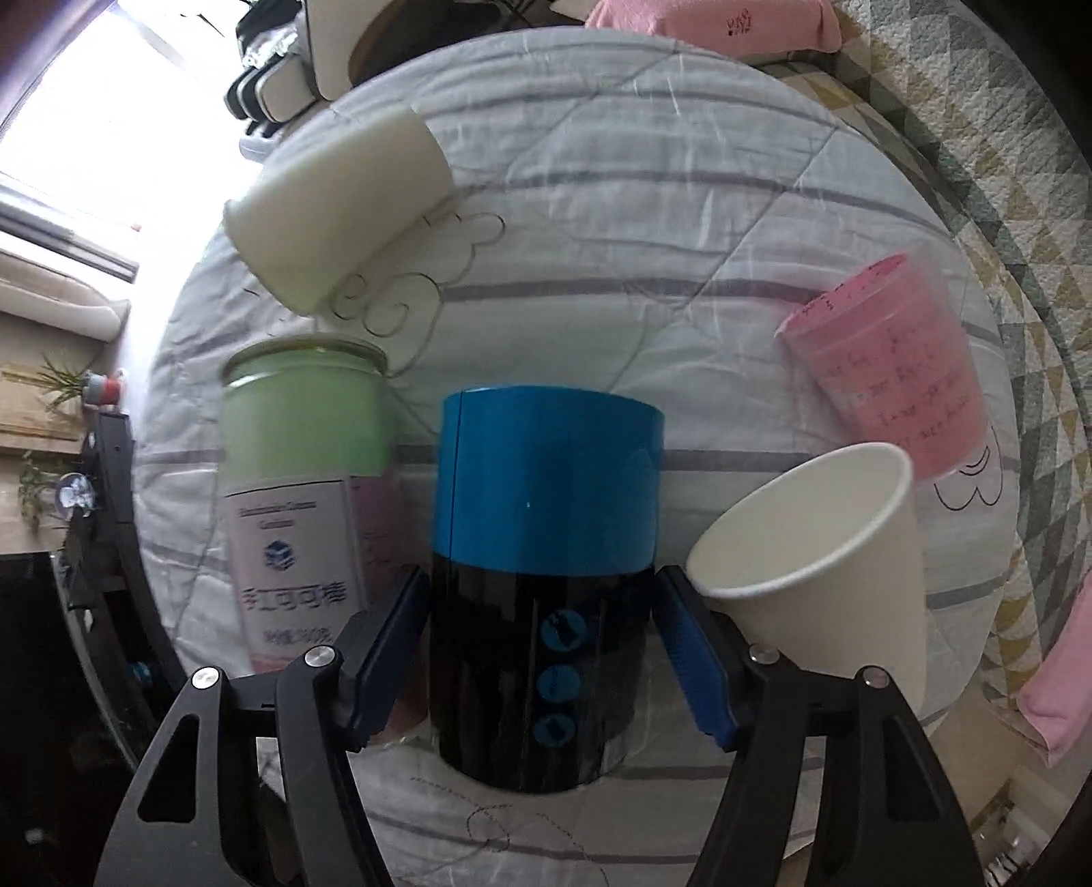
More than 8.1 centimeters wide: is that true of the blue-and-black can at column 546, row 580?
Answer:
no
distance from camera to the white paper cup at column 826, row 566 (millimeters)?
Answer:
72 millimeters
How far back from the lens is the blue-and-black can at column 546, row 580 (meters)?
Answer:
0.091 meters
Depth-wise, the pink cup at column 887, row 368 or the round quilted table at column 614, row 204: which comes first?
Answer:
the pink cup
